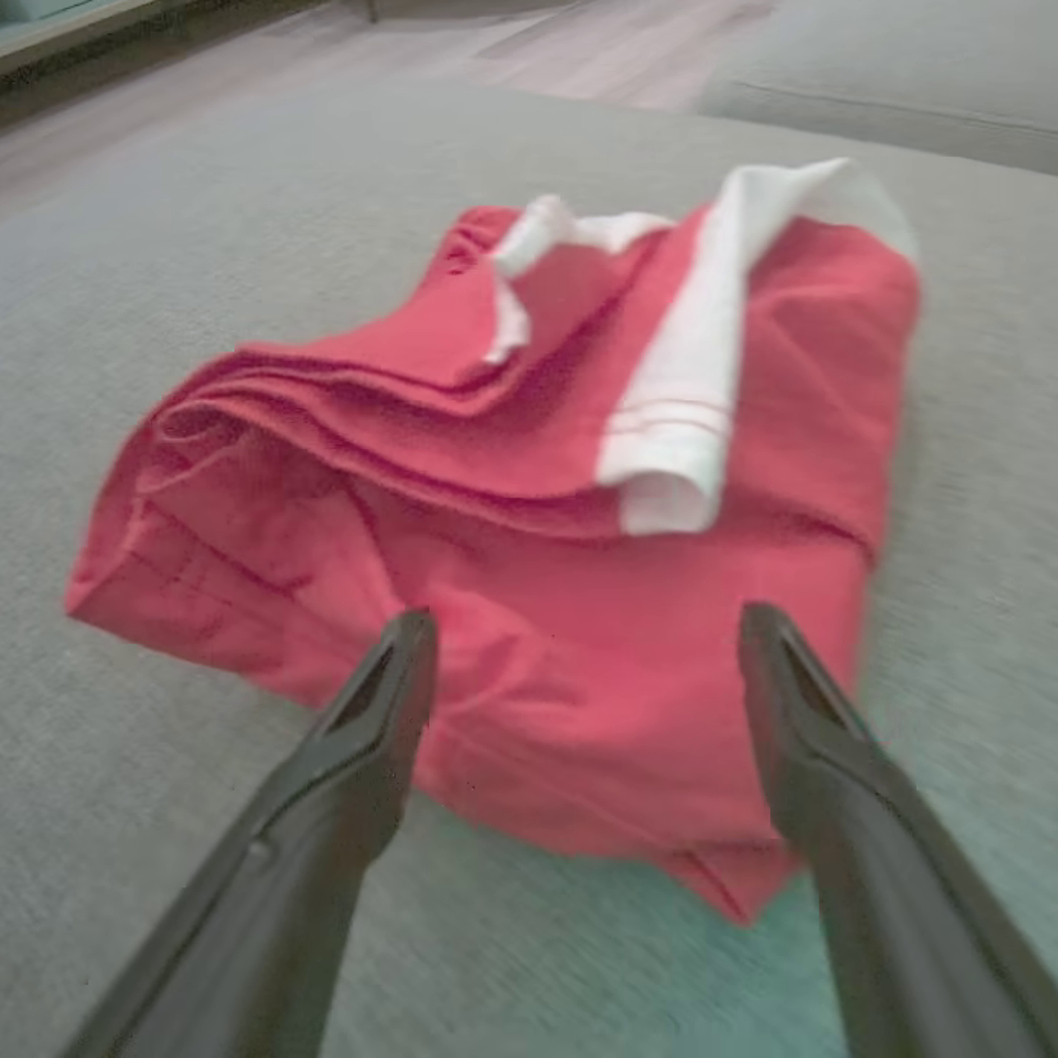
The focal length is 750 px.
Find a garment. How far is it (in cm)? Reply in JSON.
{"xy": [565, 458], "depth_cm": 13.4}
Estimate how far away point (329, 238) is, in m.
0.306
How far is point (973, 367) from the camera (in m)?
0.210
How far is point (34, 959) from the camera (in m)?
0.156
